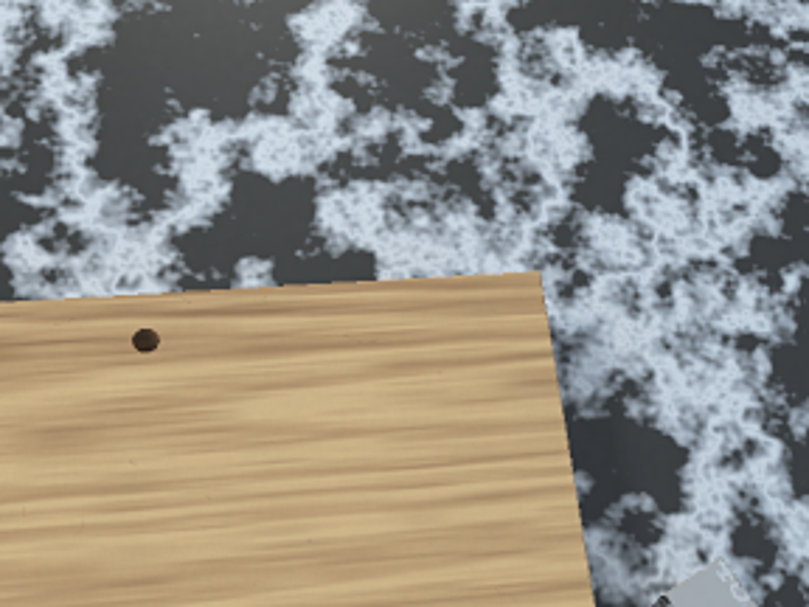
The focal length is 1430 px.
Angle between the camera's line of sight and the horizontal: 62 deg
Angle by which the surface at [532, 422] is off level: 0 deg
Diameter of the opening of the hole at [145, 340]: 0.007 m
